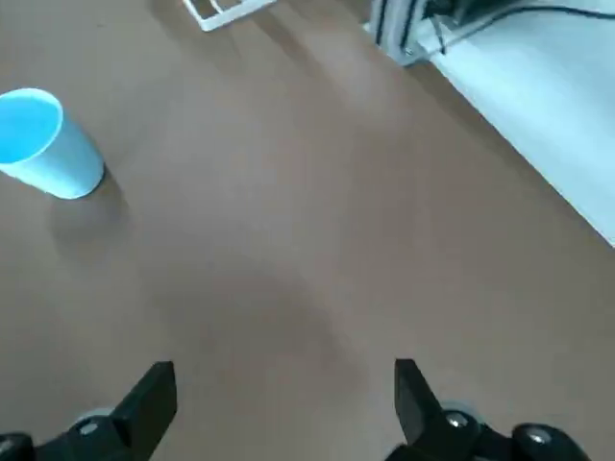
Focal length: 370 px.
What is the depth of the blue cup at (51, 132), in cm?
33.3
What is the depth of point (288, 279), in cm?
33.3
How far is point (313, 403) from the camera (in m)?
0.298
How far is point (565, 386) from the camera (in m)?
0.295
